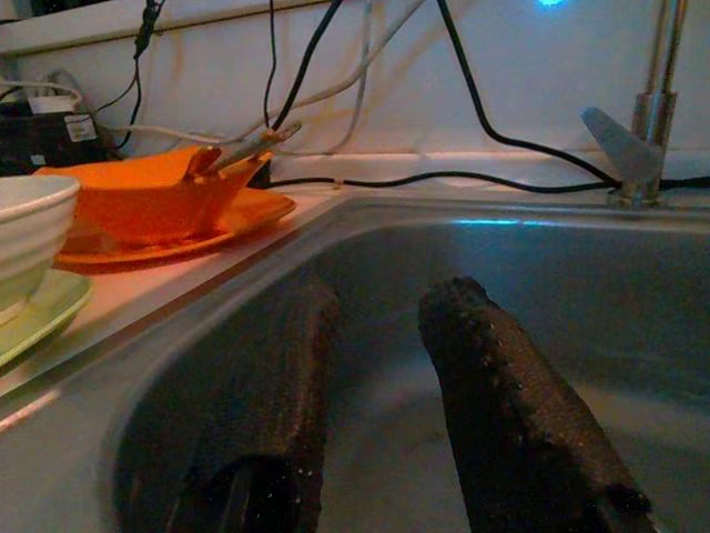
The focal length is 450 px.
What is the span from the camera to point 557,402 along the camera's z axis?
0.205 ft

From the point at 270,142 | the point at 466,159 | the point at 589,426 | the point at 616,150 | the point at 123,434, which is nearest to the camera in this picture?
the point at 589,426

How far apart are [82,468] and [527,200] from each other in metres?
0.39

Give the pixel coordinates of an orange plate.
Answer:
[239, 217]

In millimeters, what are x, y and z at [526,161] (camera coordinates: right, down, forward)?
(168, -98, 435)

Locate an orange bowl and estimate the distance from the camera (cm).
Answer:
(155,195), 31.8 cm

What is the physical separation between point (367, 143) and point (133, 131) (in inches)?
14.49

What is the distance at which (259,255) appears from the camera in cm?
34.1

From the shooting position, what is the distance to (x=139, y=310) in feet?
0.87

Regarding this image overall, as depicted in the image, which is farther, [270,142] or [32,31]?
[32,31]

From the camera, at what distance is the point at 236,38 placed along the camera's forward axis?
20.44 inches

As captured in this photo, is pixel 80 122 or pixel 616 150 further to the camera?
pixel 80 122

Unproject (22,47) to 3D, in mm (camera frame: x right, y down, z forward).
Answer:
(-518, -332, 682)

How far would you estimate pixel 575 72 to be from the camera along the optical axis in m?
0.40

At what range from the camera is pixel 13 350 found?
0.20 meters

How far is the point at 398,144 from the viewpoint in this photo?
19.61 inches

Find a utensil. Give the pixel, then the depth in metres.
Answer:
[251, 147], 0.288 metres

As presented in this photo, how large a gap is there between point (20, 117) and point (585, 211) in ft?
2.32

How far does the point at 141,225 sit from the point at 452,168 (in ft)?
1.01

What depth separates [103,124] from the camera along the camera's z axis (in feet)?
2.19
